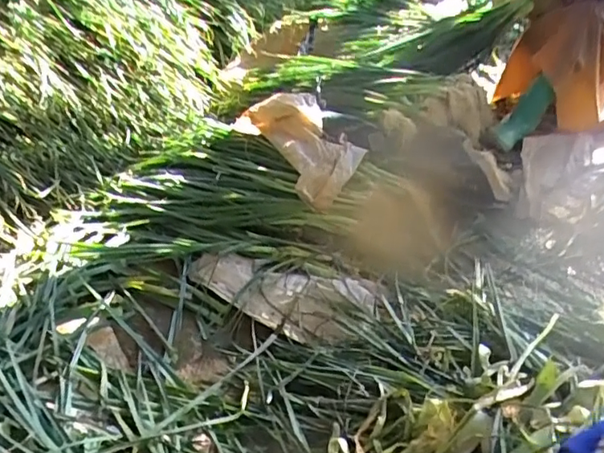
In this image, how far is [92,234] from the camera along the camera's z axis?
50.66 inches

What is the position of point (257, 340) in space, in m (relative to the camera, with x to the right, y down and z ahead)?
(-0.090, 0.231, 1.073)

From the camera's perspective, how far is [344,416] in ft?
2.88

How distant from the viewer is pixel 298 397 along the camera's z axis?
3.081ft

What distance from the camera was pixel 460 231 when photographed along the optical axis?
1438mm

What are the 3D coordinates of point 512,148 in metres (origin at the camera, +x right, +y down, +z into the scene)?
(0.681, -0.253, 1.716)

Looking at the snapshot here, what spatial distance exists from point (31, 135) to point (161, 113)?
0.37 m

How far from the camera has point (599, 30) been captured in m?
1.92

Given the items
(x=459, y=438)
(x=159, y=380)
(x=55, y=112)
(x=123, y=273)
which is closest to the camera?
(x=459, y=438)

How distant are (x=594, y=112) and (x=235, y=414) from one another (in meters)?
1.81

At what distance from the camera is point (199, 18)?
4.745ft

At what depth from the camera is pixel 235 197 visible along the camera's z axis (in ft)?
4.16

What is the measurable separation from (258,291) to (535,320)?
573 mm

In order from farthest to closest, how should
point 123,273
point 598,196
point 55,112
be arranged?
point 598,196, point 55,112, point 123,273

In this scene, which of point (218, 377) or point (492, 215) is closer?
point (218, 377)

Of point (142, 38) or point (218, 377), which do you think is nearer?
point (218, 377)

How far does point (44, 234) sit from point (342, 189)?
0.74m

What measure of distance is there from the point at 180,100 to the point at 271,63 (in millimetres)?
296

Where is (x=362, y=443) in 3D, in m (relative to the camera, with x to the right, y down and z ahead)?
(0.094, 0.338, 0.828)

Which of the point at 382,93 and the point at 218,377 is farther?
the point at 382,93

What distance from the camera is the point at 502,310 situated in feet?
3.54

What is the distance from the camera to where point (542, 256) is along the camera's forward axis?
1.37 meters

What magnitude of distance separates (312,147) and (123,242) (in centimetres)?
49.5
